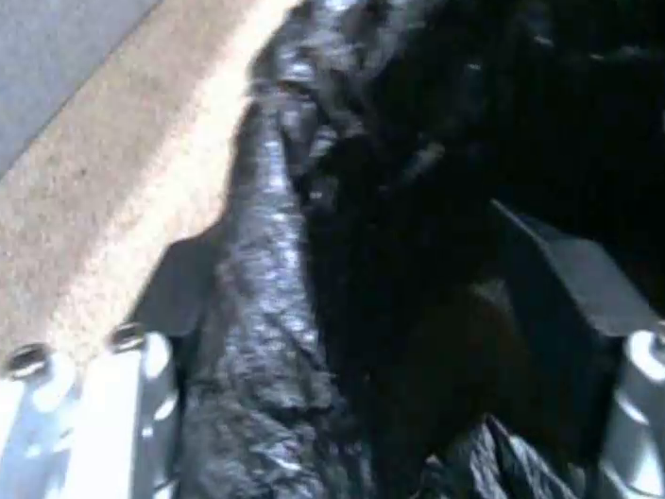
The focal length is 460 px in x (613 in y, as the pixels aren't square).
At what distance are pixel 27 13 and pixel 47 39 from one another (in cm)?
2.4

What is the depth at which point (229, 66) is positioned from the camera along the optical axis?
0.42 metres

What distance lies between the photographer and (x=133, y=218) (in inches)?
14.21

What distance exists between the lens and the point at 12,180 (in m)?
0.37

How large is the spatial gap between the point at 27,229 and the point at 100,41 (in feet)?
0.46

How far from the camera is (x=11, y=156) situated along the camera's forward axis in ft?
1.22

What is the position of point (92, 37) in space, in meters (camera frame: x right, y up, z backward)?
(-0.210, 0.139, -0.398)

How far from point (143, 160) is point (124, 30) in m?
0.11

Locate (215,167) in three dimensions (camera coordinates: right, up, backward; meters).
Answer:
(-0.097, 0.051, -0.383)

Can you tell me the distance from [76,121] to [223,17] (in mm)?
150

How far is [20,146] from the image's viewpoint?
37.5 cm

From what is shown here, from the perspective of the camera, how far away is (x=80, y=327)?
330 mm

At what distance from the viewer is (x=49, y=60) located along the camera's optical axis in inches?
14.60

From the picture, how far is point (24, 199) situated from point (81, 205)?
47 mm

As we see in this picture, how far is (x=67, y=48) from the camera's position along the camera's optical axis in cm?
38.2

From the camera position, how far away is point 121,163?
379 millimetres

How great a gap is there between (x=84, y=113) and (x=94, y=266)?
114 mm

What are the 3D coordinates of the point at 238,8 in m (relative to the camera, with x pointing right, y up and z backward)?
(-0.092, 0.177, -0.446)
